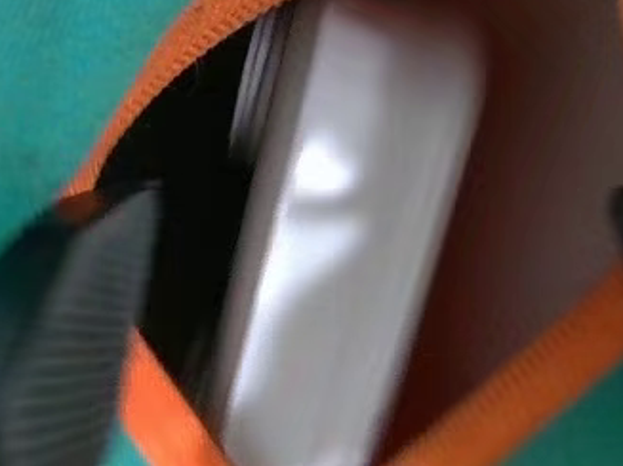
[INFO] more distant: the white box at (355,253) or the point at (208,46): white box at (355,253)
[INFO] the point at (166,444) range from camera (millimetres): 110
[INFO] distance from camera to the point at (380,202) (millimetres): 113
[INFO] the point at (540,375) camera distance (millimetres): 103
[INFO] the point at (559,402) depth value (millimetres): 101
